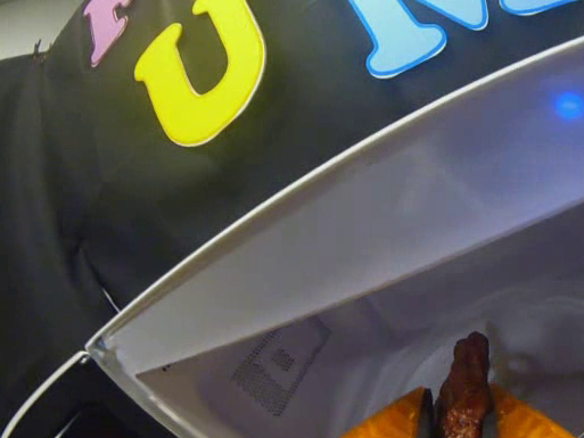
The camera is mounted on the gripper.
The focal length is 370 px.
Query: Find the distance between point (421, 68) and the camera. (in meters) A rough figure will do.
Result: roughly 0.43 m
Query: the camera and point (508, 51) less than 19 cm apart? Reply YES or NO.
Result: NO
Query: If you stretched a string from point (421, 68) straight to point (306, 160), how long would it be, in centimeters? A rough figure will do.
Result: roughly 22 cm
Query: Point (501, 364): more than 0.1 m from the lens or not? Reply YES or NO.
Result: YES
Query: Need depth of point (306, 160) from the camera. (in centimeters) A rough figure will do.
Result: roughly 55 cm
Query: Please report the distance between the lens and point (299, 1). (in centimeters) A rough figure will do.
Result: roughly 49 cm
